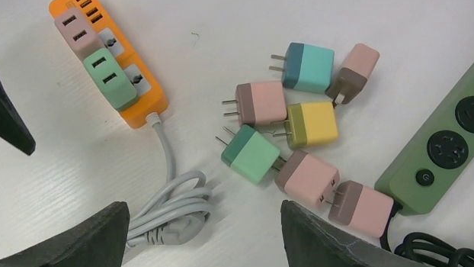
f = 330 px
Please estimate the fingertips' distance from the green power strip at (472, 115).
12.0 in
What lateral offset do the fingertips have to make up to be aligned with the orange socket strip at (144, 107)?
2.3 in to the left
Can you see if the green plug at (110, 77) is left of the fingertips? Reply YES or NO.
YES
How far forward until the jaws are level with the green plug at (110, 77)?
6.2 in
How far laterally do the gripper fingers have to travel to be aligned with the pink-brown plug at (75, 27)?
4.4 in to the left
